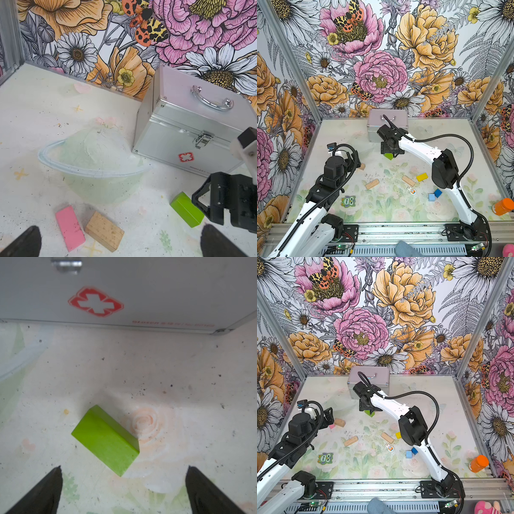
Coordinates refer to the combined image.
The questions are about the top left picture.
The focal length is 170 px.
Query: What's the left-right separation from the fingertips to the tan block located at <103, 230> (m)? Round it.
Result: left by 0.03 metres
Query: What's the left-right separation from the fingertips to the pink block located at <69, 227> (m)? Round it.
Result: left by 0.08 metres
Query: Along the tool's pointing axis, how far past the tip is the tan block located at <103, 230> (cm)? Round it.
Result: 12 centimetres
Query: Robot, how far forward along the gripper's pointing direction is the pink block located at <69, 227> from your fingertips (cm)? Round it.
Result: 12 centimetres
